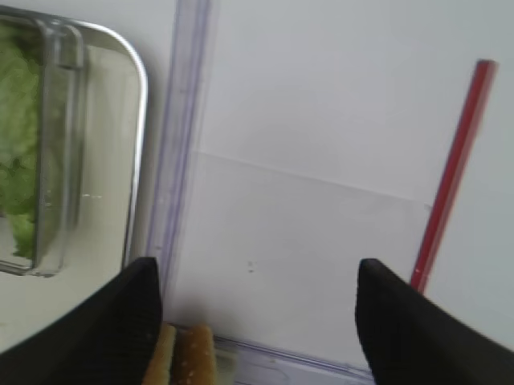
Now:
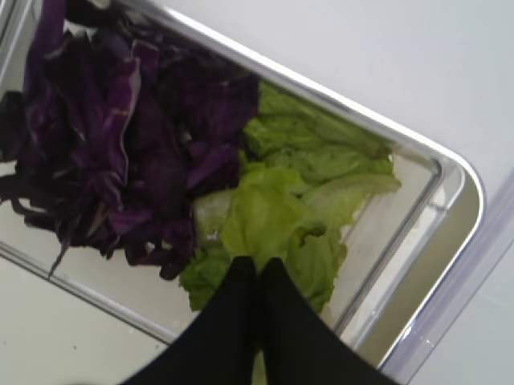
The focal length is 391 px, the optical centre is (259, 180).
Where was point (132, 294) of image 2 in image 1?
out of view
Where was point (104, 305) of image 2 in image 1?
out of view
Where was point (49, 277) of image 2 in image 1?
out of view
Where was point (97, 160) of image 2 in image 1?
out of view
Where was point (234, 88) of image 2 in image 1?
out of view
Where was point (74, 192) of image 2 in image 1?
out of view
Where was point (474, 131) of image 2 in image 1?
[149, 11]
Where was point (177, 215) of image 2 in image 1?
out of view
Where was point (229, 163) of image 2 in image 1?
out of view
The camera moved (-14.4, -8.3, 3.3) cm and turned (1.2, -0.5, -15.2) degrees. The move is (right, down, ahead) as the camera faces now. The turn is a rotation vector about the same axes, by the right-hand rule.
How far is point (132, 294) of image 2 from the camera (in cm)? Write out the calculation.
Match in image 1: out of view, so can't triangulate
Estimated depth ≈ 23.8 cm
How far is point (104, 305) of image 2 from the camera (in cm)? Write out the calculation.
Match in image 1: out of view, so can't triangulate
Estimated depth ≈ 24.1 cm
